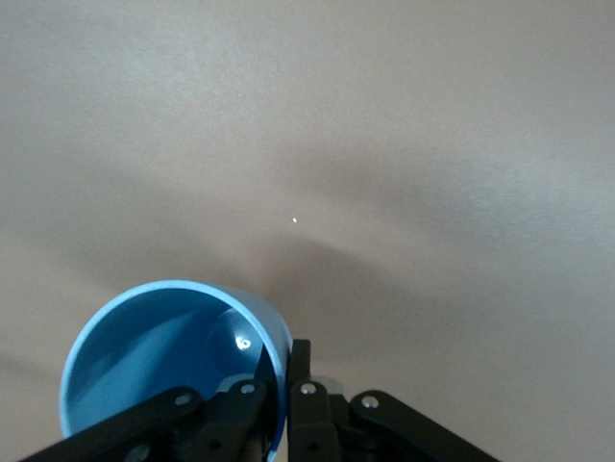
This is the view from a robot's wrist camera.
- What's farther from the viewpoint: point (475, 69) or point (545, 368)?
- Point (545, 368).
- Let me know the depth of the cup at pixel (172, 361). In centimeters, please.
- 19.5 cm.
